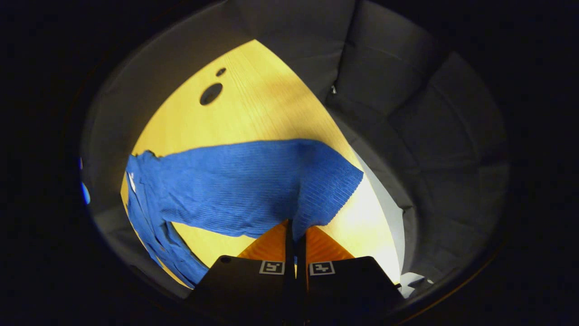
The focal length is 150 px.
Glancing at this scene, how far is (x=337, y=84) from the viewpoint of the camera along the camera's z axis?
50.2cm

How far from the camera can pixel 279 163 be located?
16.4cm

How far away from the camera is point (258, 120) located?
0.171 metres

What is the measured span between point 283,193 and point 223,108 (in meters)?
0.168

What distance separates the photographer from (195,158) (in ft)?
0.635

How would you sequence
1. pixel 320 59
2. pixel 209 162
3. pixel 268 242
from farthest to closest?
pixel 320 59 > pixel 209 162 > pixel 268 242

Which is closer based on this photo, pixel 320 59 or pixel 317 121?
pixel 317 121

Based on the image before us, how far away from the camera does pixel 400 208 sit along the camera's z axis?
85.7cm

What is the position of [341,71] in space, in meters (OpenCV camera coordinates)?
(0.193, -0.407, 0.408)

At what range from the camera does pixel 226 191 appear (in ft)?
0.578

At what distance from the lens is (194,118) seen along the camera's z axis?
20.3 cm

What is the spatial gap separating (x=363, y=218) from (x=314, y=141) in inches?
4.74

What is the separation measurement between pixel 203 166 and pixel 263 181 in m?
0.103

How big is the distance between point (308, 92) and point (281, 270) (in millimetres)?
201

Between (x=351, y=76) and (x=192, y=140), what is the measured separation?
55.7 centimetres

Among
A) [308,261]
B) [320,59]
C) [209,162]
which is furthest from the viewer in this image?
[320,59]

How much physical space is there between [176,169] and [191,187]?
5.9 cm

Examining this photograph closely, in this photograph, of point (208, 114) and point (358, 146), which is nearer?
point (208, 114)

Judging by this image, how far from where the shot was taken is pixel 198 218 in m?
0.183

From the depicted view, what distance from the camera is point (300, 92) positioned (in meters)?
0.163

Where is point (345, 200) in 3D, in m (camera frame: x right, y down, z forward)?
(0.056, 0.039, 0.135)

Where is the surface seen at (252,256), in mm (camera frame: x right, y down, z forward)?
(-25, 68, 76)

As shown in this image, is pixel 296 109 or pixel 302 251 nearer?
pixel 302 251
